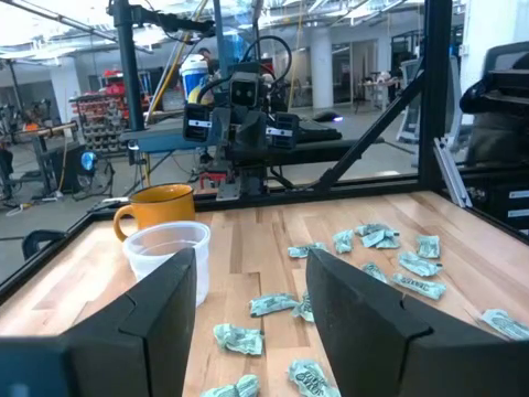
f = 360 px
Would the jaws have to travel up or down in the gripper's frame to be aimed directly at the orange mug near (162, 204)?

Down.

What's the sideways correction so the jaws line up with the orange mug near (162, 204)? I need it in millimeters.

Left by 84 mm.

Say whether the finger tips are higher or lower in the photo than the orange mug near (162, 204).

Lower.

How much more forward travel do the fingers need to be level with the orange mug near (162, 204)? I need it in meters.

0.325 m.

